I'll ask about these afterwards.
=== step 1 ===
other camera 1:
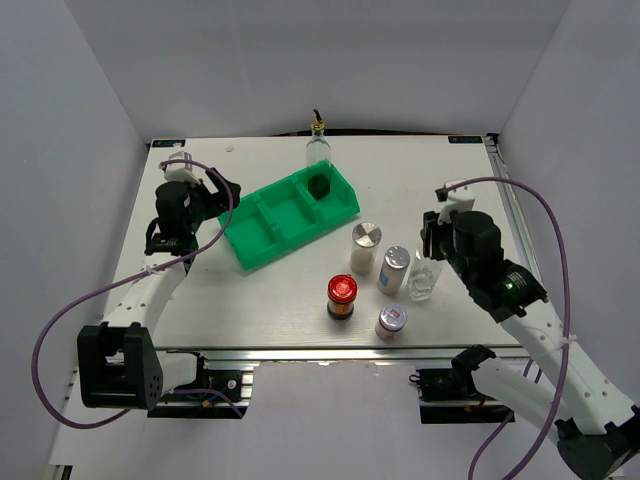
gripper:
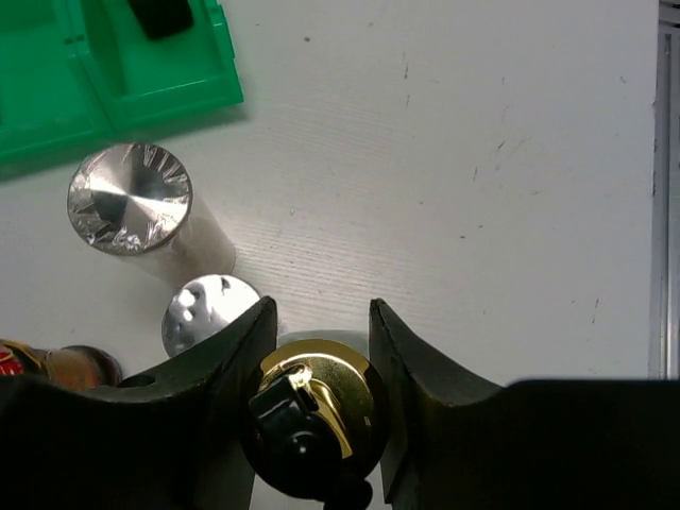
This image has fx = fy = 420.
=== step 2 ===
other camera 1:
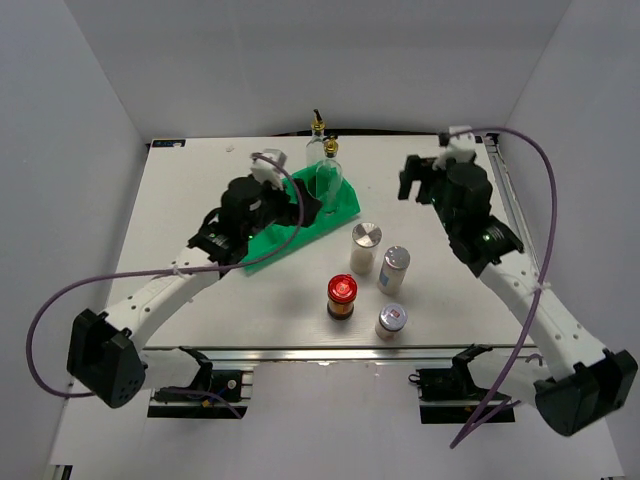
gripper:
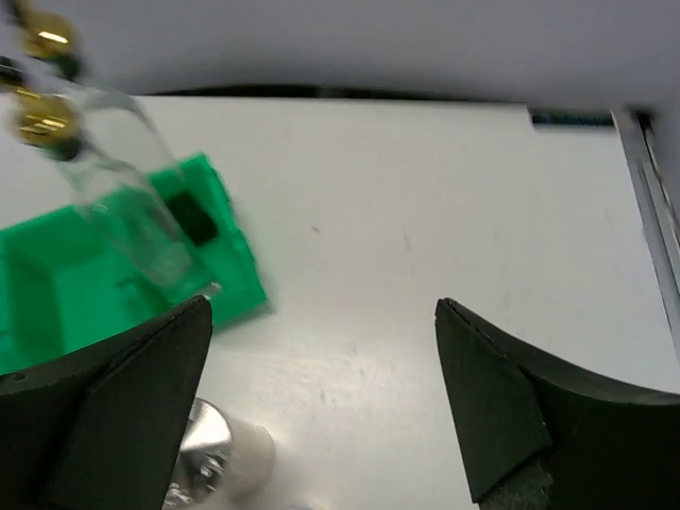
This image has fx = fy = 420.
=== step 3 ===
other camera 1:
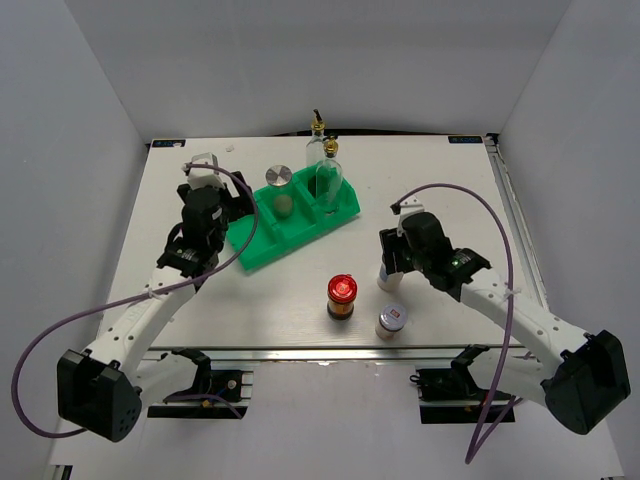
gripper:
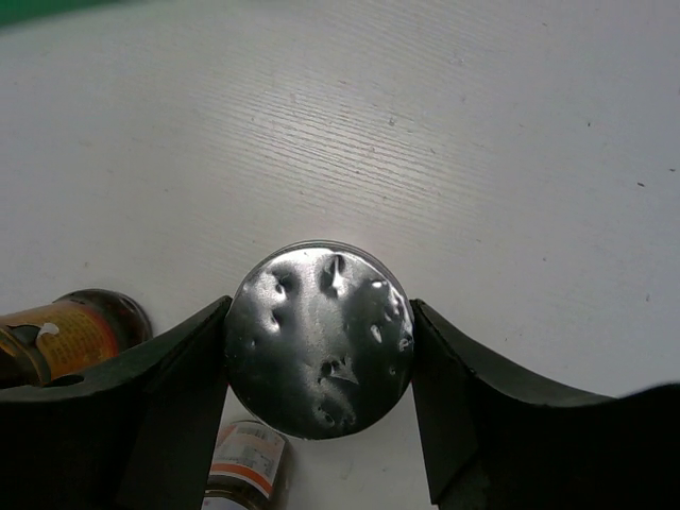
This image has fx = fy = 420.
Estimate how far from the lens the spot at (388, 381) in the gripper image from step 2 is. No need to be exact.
423 mm

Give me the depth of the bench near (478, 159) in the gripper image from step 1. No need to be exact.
423 mm

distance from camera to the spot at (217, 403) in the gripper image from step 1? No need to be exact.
75 mm

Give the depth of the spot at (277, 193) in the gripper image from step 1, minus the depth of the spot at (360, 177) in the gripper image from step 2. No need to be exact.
-138 mm

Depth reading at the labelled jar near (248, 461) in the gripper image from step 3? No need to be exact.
226 mm

